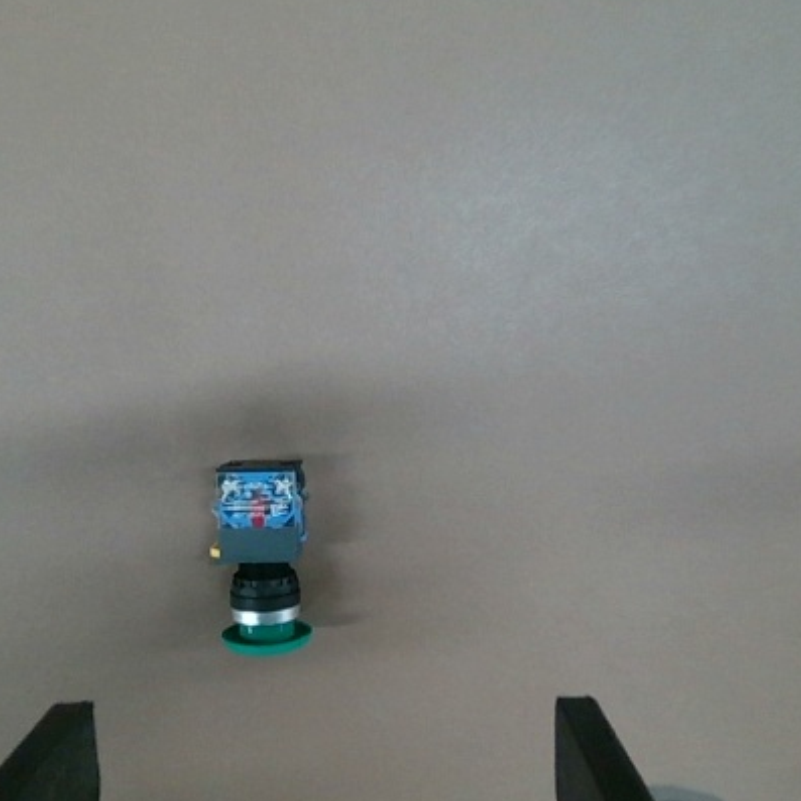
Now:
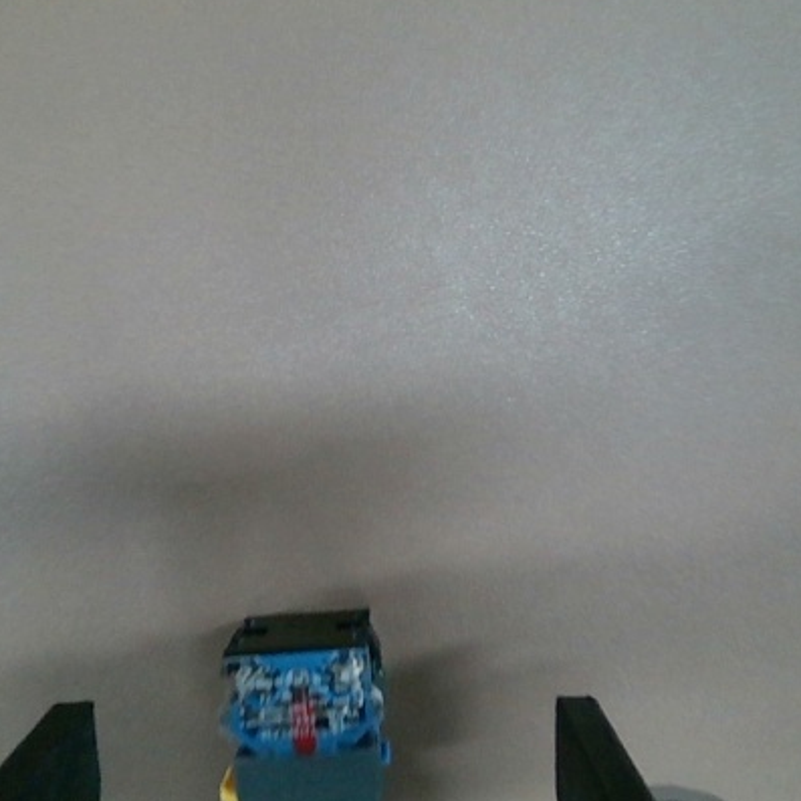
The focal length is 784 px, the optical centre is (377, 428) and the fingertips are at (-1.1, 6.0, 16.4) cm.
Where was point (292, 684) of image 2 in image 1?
[252, 488]
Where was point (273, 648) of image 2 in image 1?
[243, 469]
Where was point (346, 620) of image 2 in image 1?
[286, 462]
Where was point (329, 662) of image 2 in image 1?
[273, 478]
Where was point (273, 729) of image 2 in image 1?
[241, 512]
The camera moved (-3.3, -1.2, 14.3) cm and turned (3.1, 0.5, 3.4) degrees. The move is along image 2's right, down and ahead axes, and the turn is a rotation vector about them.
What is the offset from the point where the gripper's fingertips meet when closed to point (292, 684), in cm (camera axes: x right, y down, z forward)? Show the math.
Match in image 1: (252, 488)
Lens distortion: small
Corrected for the turn = (252, 488) rotated by (-3.1, -0.5, -3.4) degrees = (249, 539)
Shift in y = 539 − 684 = -145 px
Pixels from centre = 539 − 428 = 111 px
Depth = (focal length × move down − pixels from centre × move ahead) ÷ shift = (784 × (-1.2) − 111 × 14.3) ÷ (-145) = (-940.8 − 1587.3) ÷ (-145) = -2528.1 ÷ (-145) = 17.4 cm
Right of the camera = (x − centre x) × depth ÷ focal length = (292 − 377) × 17.4 ÷ 784 = -1.9 cm
Down from the camera = (y − centre y) × depth ÷ focal length = (684 − 428) × 17.4 ÷ 784 = 5.7 cm
From the fingertips = (right, down, depth) − fingertips = (-1.9, 5.7, 17.4) − (-1.1, 6.0, 16.4) = (-0.8, -0.3, 1.0) cm
If I closed now, would that point be between the fingertips? maybe
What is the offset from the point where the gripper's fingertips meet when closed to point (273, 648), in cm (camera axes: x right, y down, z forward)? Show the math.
Match in image 1: (243, 469)
Lens distortion: small
Corrected for the turn = (243, 469) rotated by (-3.1, -0.5, -3.4) degrees = (239, 520)
Shift in y = 520 − 648 = -128 px
Pixels from centre = 520 − 428 = 92 px
Depth = (focal length × move down − pixels from centre × move ahead) ÷ shift = (784 × (-1.2) − 92 × 14.3) ÷ (-128) = (-940.8 − 1315.6) ÷ (-128) = -2256.4 ÷ (-128) = 17.6 cm
Right of the camera = (x − centre x) × depth ÷ focal length = (273 − 377) × 17.6 ÷ 784 = -2.3 cm
Down from the camera = (y − centre y) × depth ÷ focal length = (648 − 428) × 17.6 ÷ 784 = 4.9 cm
From the fingertips = (right, down, depth) − fingertips = (-2.3, 4.9, 17.6) − (-1.1, 6.0, 16.4) = (-1.2, -1.1, 1.2) cm
If I closed now, would that point be between the fingertips? maybe
